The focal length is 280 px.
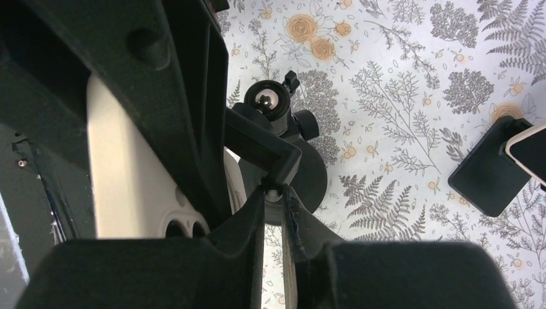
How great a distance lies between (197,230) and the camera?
0.09m

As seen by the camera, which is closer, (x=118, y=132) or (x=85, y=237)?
(x=118, y=132)

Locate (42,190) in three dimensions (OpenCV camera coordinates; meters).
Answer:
(-0.315, 0.045, 0.372)

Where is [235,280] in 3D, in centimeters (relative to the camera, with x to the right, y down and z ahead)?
(-0.7, 2.2, 5.0)

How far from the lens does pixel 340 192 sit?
1.161 feet

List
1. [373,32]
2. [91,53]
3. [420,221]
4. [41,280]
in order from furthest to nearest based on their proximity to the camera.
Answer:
1. [373,32]
2. [420,221]
3. [91,53]
4. [41,280]

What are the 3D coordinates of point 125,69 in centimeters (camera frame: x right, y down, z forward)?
(-3.3, -1.9, 6.1)

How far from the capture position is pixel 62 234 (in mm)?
368

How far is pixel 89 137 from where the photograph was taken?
0.07 meters

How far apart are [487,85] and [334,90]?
196 millimetres

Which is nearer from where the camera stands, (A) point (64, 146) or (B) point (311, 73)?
(A) point (64, 146)

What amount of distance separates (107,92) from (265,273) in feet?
1.07

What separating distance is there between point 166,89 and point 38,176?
1.404ft

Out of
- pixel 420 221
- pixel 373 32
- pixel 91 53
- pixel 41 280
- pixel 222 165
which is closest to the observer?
pixel 41 280

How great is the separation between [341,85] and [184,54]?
0.983 ft

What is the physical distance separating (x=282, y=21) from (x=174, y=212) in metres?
0.36

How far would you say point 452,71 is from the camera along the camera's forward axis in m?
0.36

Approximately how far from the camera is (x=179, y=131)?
3.01 inches

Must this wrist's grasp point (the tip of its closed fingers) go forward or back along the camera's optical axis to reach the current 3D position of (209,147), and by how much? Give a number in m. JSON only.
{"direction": "back", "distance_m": 0.040}

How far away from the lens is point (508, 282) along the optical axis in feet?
1.10

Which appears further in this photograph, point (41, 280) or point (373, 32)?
point (373, 32)

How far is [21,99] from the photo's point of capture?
0.06 meters

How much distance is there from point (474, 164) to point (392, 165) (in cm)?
9.9

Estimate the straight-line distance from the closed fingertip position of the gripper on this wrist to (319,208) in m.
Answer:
0.22

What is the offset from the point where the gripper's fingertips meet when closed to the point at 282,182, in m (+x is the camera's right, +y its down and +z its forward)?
(0.004, -0.005, -0.003)

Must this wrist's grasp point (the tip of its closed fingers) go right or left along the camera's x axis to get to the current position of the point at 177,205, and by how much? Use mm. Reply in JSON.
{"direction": "left", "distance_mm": 29}

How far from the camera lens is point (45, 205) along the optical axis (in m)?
0.37
